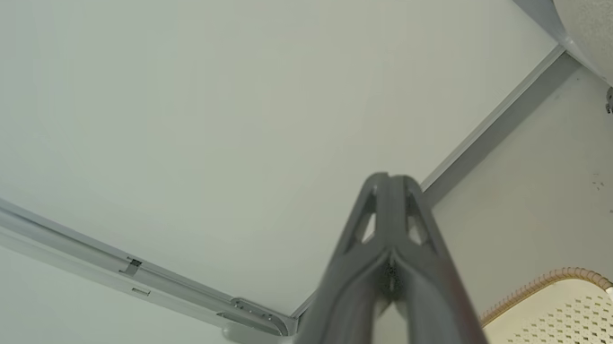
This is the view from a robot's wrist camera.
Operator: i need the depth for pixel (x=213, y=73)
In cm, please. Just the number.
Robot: 82.1
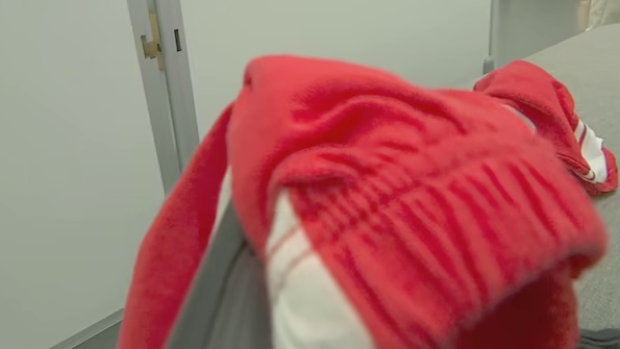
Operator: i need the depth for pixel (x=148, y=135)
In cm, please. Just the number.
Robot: 76.9
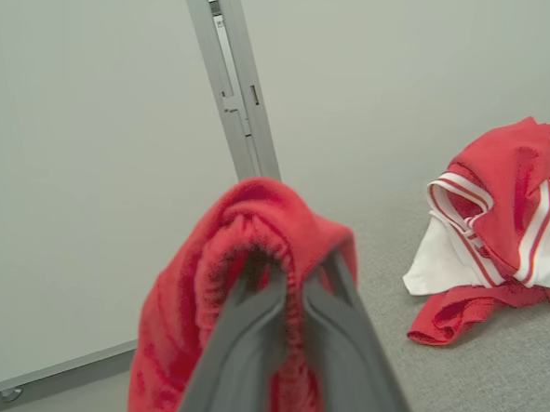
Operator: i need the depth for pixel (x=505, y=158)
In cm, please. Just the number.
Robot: 34.0
